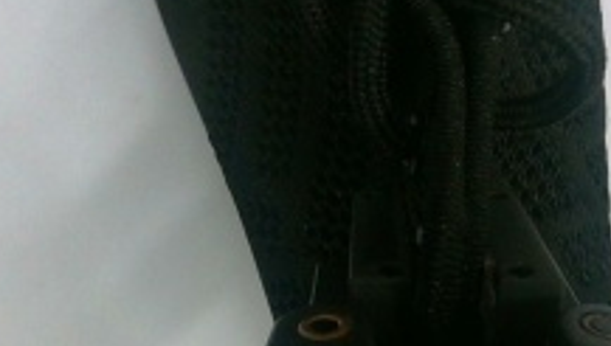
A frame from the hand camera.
The shoelace near <449, 223> appears at a camera distance of 81 millimetres.
From the lens, pixel <94, 203> is about 180 millimetres away.
The estimated depth of pixel <57, 26> from the camera is 170 millimetres.
The camera sees pixel <460, 4> at a depth of 90 millimetres.
When pixel <451, 215> and pixel <71, 291> are compared by distance to the camera, the closer is pixel <451, 215>.
The depth of pixel <7, 26> is 171 millimetres.
